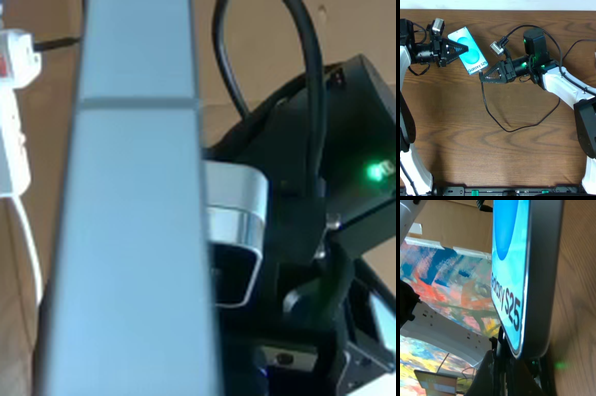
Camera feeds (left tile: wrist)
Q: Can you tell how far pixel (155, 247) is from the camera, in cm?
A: I'd estimate 7.4 cm.
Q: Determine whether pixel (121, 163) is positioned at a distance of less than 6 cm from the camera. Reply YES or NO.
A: NO.
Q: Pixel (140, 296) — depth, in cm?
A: Looks like 7.0 cm.
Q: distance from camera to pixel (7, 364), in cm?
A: Roughly 61.0 cm.
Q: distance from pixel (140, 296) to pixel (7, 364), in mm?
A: 585 mm
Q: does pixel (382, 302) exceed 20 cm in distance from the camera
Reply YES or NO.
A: YES.
